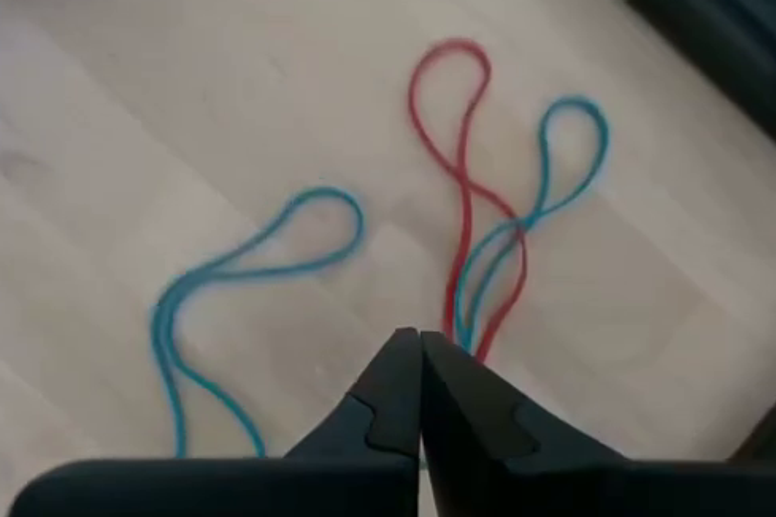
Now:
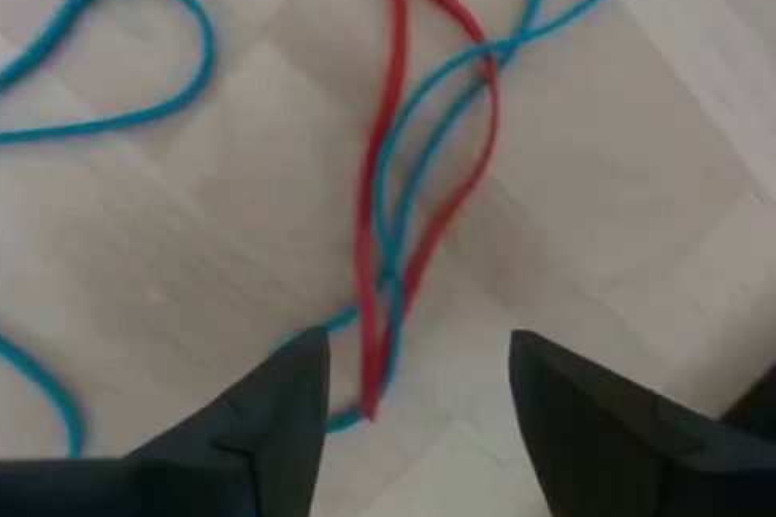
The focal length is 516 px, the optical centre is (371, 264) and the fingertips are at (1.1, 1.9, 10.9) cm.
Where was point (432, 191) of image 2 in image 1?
[490, 304]
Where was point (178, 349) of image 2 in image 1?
[330, 406]
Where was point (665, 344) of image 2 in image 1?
[659, 414]
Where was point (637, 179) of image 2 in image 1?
[623, 298]
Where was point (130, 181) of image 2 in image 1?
[313, 301]
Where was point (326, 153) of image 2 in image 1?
[425, 282]
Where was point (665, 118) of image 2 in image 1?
[637, 259]
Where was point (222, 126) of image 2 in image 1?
[366, 268]
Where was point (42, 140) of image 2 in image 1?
[266, 276]
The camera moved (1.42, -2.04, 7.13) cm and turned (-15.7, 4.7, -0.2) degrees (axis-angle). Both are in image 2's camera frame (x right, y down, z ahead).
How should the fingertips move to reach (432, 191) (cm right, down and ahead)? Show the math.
Match in image 1: (490, 304)
Lens distortion: small
With the camera's turn undone = (490, 304) rotated by (15.7, -4.7, 0.2) degrees = (448, 162)
Disparity in y = 162 − 191 = -29 px
Pixels from centre = 162 − 264 = -102 px
Depth = (focal length × move down − pixels from centre × move ahead) / disparity = (516 × (-2.04) − (-102) × 7.13) / (-29) = (-1052.64 − (-727.26)) / (-29) = -325.38 / (-29) = 11.2 cm
Right of the camera = (x − centre x) × depth / focal length = (432 − 371) × 11.2 / 516 = 1.3 cm
Down from the camera = (y − centre y) × depth / focal length = (191 − 264) × 11.2 / 516 = -1.6 cm
Offset = (right, down, depth) − fingertips = (1.3, -1.6, 11.2) − (1.1, 1.9, 10.9) = (0.2, -3.5, 0.3) cm
Between the fingers? no
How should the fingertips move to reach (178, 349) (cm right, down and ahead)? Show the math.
Match in image 1: (330, 406)
Lens distortion: small
With the camera's turn undone = (330, 406) rotated by (15.7, -4.7, 0.2) degrees = (289, 262)
Disparity in x = 289 − 178 = 111 px
Pixels from centre = 289 − 371 = -82 px
Depth = (focal length × move right − pixels from centre × move ahead) / disparity = (516 × 1.42 − (-82) × 7.13) / 111 = (732.72 − (-584.66)) / 111 = 1317.38 / 111 = 11.9 cm
Right of the camera = (x − centre x) × depth / focal length = (178 − 371) × 11.9 / 516 = -4.5 cm
Down from the camera = (y − centre y) × depth / focal length = (349 − 264) × 11.9 / 516 = 2.0 cm
Offset = (right, down, depth) − fingertips = (-4.5, 2.0, 11.9) − (1.1, 1.9, 10.9) = (-5.6, 0.1, 1.0) cm
Between the fingers? no
